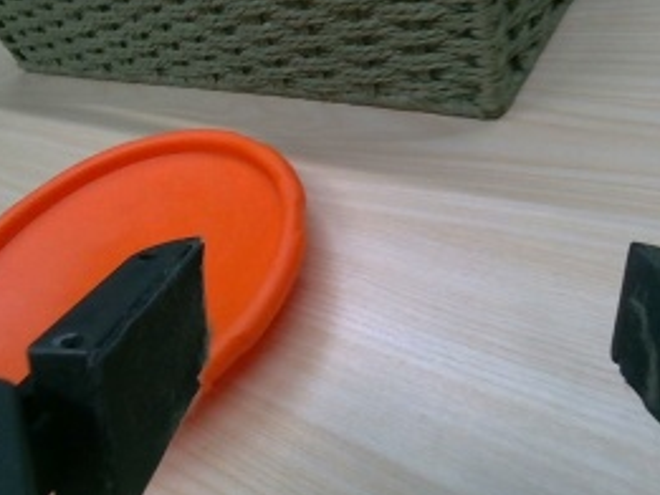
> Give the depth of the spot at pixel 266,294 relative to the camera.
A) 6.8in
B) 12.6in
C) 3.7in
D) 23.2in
A) 6.8in
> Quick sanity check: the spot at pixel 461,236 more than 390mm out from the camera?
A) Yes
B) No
B) No
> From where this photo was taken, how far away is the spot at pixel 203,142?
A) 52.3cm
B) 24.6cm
B) 24.6cm
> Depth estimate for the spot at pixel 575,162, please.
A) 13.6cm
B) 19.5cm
B) 19.5cm
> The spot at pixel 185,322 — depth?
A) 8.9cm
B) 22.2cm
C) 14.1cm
A) 8.9cm
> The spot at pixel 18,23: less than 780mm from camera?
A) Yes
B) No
A) Yes
